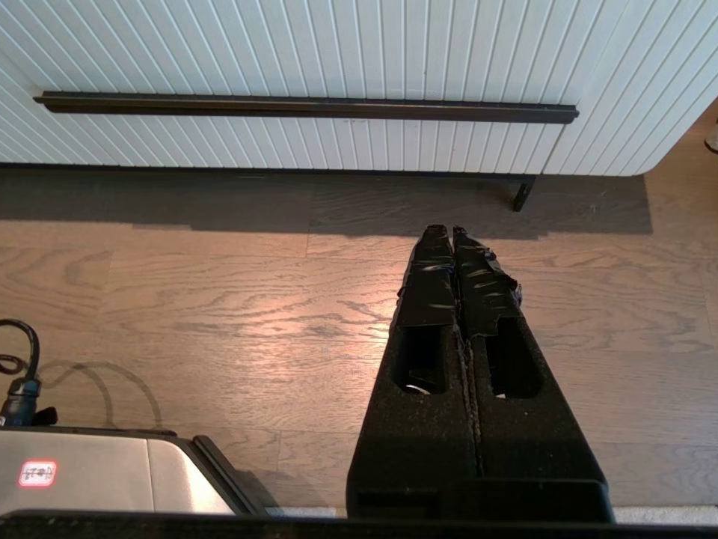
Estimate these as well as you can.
- depth to the surface at (516, 78): 483mm
- depth reading for the surface at (658, 483): 593mm
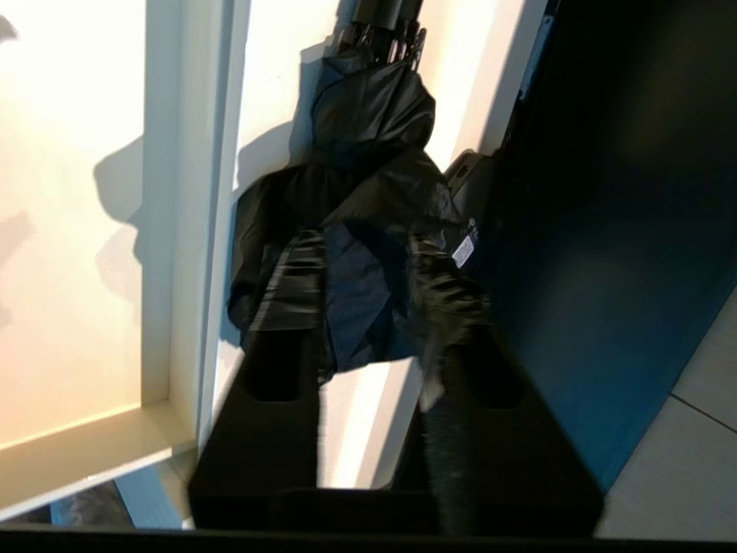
- depth to the surface at (335, 233): 280mm
- depth reading for the surface at (176, 113): 374mm
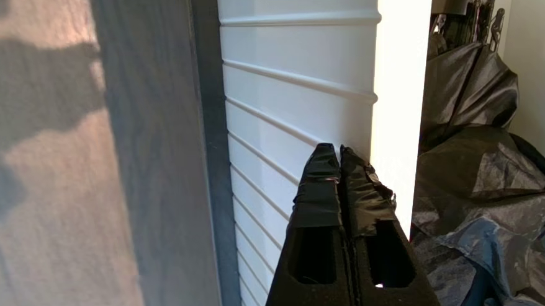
- depth to the surface at (56, 222): 480mm
- depth reading for the surface at (100, 67): 458mm
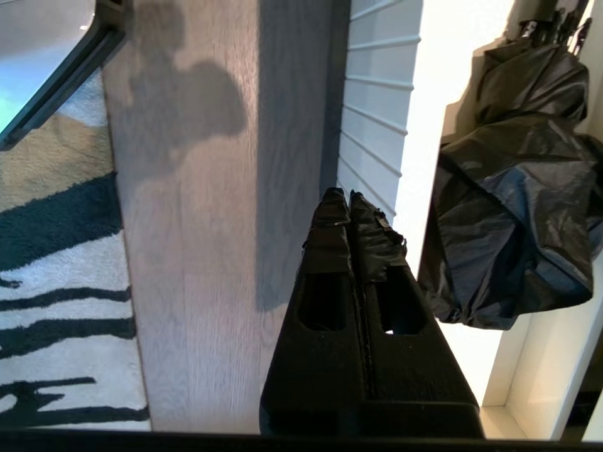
- depth to the surface at (4, 61): 312mm
- depth reading for the surface at (48, 249): 608mm
